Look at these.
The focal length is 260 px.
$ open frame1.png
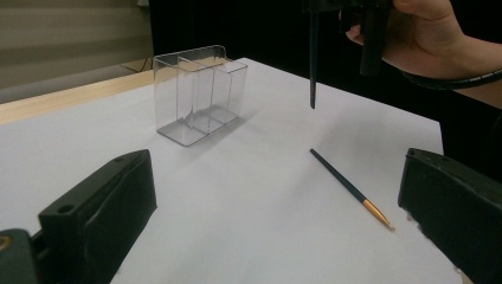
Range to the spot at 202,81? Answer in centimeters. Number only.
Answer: 30.1
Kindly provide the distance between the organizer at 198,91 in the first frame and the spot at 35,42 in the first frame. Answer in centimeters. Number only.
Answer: 140.0
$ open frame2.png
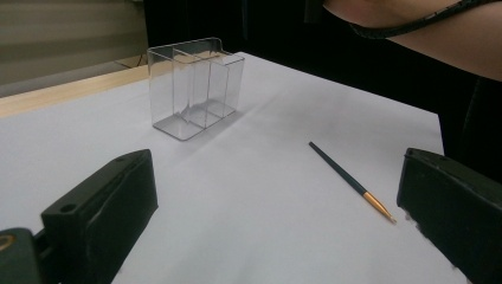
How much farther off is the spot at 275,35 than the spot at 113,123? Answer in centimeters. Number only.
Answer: 70.8
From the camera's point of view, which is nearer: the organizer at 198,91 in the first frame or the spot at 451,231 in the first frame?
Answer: spot at 451,231 in the first frame
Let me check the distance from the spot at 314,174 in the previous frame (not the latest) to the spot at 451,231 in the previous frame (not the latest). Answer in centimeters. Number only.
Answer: 26.7
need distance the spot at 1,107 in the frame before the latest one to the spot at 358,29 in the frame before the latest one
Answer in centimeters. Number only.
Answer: 50.1
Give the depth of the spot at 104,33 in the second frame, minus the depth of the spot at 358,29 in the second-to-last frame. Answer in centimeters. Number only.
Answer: 119.9
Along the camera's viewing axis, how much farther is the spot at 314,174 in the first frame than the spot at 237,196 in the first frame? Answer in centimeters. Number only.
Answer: 5.1
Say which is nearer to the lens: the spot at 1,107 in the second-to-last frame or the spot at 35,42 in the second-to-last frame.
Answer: spot at 1,107 in the second-to-last frame
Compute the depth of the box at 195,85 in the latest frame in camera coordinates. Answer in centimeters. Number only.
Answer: 29.8
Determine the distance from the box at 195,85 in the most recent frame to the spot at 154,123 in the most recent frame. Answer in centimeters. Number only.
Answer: 8.4
